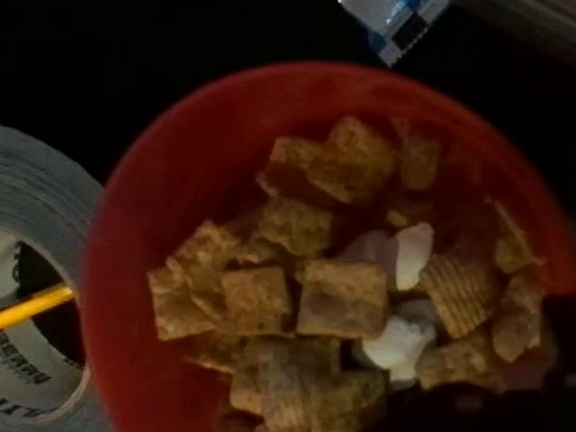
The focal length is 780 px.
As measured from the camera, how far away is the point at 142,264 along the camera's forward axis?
223 millimetres

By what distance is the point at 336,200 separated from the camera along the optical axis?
22.4 centimetres

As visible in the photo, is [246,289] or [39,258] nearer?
[246,289]

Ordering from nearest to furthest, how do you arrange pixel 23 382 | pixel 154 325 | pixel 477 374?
pixel 477 374, pixel 154 325, pixel 23 382

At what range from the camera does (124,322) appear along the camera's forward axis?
220 millimetres

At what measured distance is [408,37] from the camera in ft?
0.882

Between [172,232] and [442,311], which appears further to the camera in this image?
[172,232]

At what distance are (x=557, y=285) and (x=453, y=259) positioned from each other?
0.029 m

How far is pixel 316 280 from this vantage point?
21.1 centimetres

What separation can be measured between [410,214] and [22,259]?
224 mm

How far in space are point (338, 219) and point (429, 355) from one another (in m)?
0.048

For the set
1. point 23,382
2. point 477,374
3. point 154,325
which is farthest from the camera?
point 23,382

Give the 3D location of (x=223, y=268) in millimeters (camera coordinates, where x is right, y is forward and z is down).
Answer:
(-17, 221, 15)

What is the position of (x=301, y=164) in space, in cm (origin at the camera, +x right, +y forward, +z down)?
(0.4, 22.2, -1.4)

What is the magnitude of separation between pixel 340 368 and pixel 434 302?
33mm

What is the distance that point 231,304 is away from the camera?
0.218 meters

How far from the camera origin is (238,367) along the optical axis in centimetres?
22.0

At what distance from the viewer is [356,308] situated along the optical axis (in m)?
0.206

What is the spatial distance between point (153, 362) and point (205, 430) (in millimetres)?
24

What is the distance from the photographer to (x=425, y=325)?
20.3 centimetres

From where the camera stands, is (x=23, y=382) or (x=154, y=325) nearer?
(x=154, y=325)

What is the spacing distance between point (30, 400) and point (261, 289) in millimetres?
175

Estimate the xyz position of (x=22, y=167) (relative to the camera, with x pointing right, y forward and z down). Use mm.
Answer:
(-93, 308, -17)
